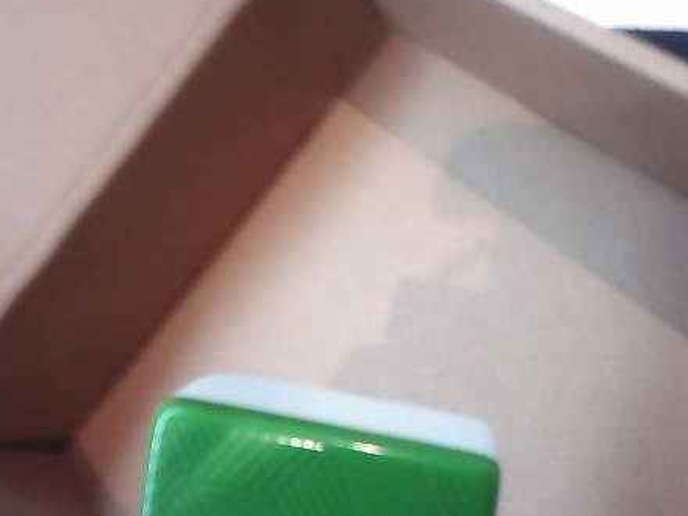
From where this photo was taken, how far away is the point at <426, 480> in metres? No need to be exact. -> Its depth is about 0.08m.
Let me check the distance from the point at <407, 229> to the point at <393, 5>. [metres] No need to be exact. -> Estimated: 0.07m.
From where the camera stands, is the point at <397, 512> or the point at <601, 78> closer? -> The point at <397, 512>, I think.
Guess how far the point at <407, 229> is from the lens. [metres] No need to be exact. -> The camera is 0.22m from the point at <407, 229>.
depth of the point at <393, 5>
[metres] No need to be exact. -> 0.22m from the camera.
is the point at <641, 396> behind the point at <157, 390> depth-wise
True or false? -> false
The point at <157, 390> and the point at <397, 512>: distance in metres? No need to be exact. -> Looks like 0.18m.
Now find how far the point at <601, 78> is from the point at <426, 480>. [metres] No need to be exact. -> It's about 0.11m.
